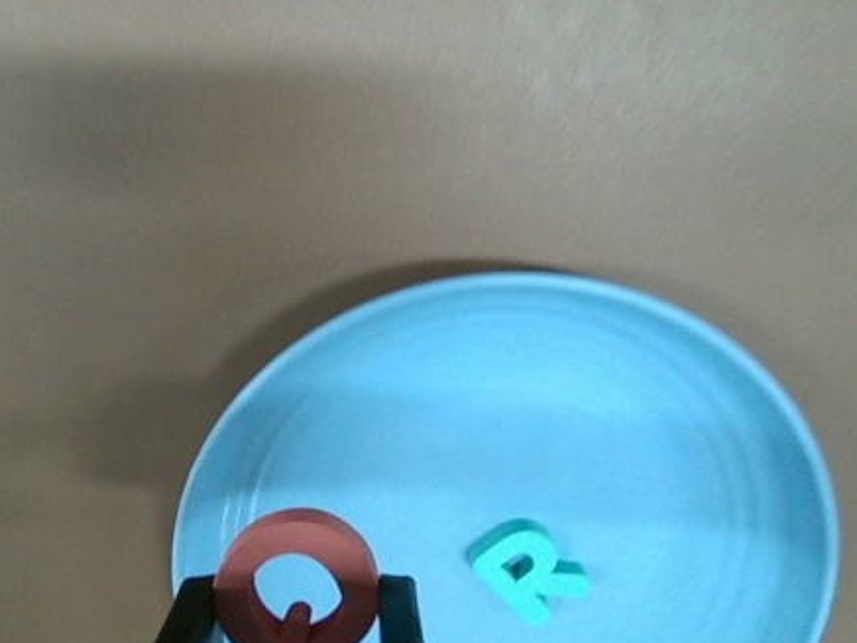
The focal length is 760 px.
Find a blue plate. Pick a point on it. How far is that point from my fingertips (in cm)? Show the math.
Where the fingertips would meet: at (298, 614), depth ≈ 16.4 cm
Blue plate: at (569, 404), depth ≈ 22.8 cm
Forward = object depth − fingertip depth = 22.8 − 16.4 = 6.4 cm
Right of the fingertips ≈ 7.7 cm
Down from the fingertips ≈ -4.0 cm
Total distance = √(forward² + right² + down²) = √(6.4² + 7.7² + (-4.0)²) = 10.8 cm
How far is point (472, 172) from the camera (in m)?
0.212
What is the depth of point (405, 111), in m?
0.208
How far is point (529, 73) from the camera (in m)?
0.204
